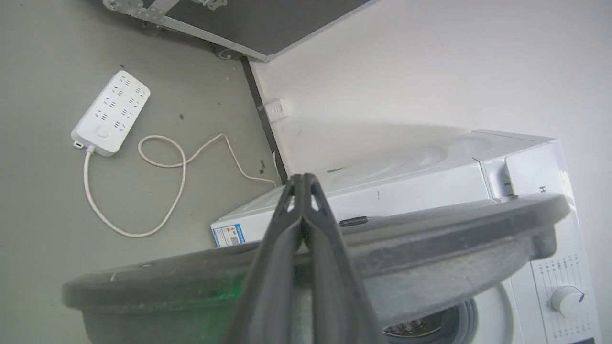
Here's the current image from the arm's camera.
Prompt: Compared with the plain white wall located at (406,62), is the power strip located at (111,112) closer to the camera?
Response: yep

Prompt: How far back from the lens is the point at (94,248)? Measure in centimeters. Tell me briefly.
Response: From where the picture was taken, the point at (94,248) is about 48.3 cm away.

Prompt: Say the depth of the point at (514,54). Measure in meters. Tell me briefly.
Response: Relative to the camera, the point at (514,54) sits at a depth of 0.815 m.

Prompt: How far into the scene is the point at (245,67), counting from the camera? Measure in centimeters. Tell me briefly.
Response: The distance from the camera to the point at (245,67) is 125.2 cm.

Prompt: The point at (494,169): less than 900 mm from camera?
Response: yep

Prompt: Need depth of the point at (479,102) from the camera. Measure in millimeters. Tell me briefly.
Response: The distance from the camera to the point at (479,102) is 876 mm.

